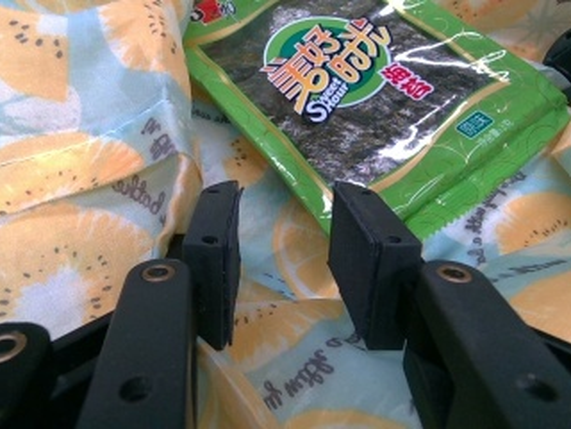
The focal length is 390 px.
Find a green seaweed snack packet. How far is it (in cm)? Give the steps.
Position in the image: (377, 99)
Edge pixels: (231, 118), (568, 118)
Span in pixels = 568 - 231 = 337 px
Real span ≈ 12.7 cm
Distance from the camera = focal length * real span / span in pixels = 390 * 12.7 / 337 = 14.7 cm
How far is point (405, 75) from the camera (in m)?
0.150
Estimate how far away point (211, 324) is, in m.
0.082
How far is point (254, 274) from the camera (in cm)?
13.3
